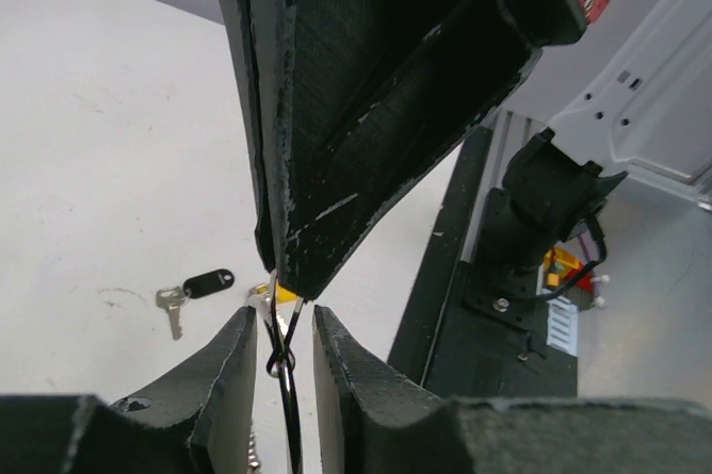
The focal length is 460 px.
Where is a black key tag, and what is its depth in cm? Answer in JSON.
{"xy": [209, 282], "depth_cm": 42.0}
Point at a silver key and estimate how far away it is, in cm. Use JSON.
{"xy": [168, 297], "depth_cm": 40.6}
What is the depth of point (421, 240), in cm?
50.2
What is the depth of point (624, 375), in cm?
43.4
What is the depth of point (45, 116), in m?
0.531
